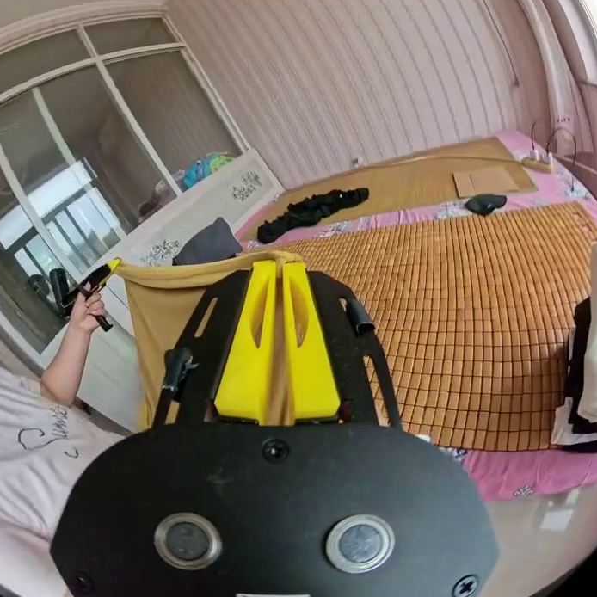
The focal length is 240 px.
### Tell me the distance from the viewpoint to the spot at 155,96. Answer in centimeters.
110.5 cm.

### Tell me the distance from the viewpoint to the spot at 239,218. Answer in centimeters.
158.2 cm.

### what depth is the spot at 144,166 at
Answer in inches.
44.5 in.

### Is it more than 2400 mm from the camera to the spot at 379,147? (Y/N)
N.

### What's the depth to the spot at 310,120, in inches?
54.9 in.

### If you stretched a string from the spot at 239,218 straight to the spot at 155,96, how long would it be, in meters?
1.124 m.

